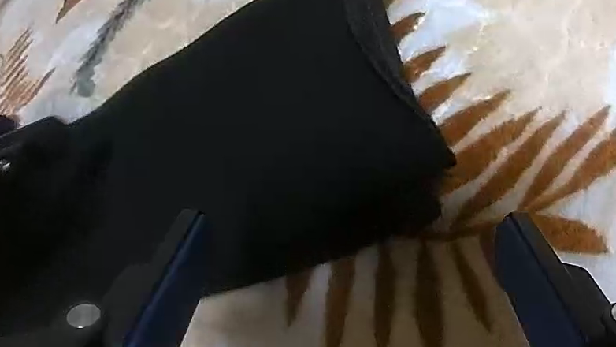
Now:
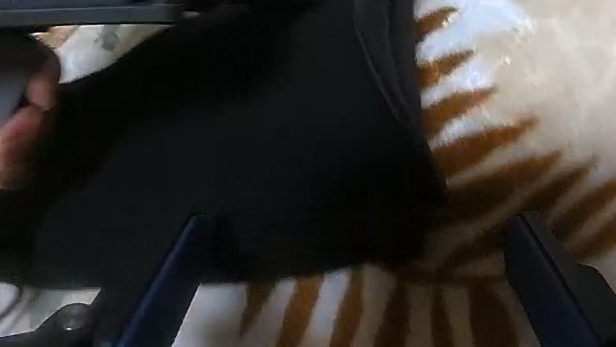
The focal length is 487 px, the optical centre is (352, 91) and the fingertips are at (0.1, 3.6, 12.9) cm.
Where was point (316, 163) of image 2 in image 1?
[331, 159]
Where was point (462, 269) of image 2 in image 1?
[471, 221]
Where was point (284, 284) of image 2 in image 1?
[320, 268]
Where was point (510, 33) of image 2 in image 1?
[474, 26]
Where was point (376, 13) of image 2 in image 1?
[367, 23]
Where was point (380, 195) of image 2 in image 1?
[392, 175]
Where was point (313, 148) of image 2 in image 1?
[325, 147]
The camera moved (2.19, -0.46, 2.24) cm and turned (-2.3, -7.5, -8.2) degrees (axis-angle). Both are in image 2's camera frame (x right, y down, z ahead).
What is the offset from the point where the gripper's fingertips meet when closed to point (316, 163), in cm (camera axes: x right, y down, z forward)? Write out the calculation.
In image 1: (331, 159)
Lens distortion: small
Without the rotation = (331, 159) rotated by (2.3, 7.5, 8.2) degrees = (387, 140)
Shift in x = 387 - 316 = 71 px
Pixels from centre = 387 - 352 = 35 px
Depth = (focal length * move right - pixels from centre * move ahead) / shift = (487 * 2.19 - 35 * 2.24) / 71 = (1066.53 - 78.4) / 71 = 988.13 / 71 = 13.9 cm
Right of the camera = (x - centre x) * depth / focal length = (316 - 352) * 13.9 / 487 = -1.0 cm
Down from the camera = (y - centre y) * depth / focal length = (163 - 91) * 13.9 / 487 = 2.1 cm
Offset = (right, down, depth) - fingertips = (-1.0, 2.1, 13.9) - (0.1, 3.6, 12.9) = (-1.1, -1.5, 1.0) cm
If I closed now, would that point be between the fingertips? maybe
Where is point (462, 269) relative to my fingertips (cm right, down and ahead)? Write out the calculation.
In image 1: (471, 221)
Lens distortion: large, but it has little effect on this depth
Without the rotation = (471, 221) rotated by (2.3, 7.5, 8.2) degrees = (520, 226)
Shift in x = 520 - 462 = 58 px
Pixels from centre = 520 - 352 = 168 px
Depth = (focal length * move right - pixels from centre * move ahead) / shift = (487 * 2.19 - 168 * 2.24) / 58 = (1066.53 - 376.32) / 58 = 690.21 / 58 = 11.9 cm
Right of the camera ≈ 2.9 cm
Down from the camera ≈ 4.7 cm
Offset = (right, down, depth) - fingertips = (2.9, 4.7, 11.9) - (0.1, 3.6, 12.9) = (2.8, 1.1, -1.0) cm
If I closed now, would that point be between the fingertips? maybe
